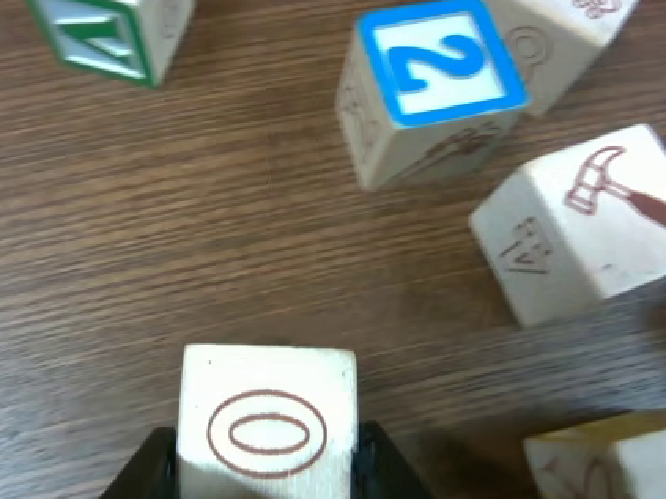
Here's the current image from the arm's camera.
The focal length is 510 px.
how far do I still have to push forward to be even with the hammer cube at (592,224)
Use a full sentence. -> The fingertips would come level with the hammer cube at (592,224) after a forward move of 22 millimeters.
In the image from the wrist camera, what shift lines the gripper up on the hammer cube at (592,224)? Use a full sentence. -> Lining the jaws up with the hammer cube at (592,224) requires a translation of 64 millimeters to the right and 38 millimeters up.
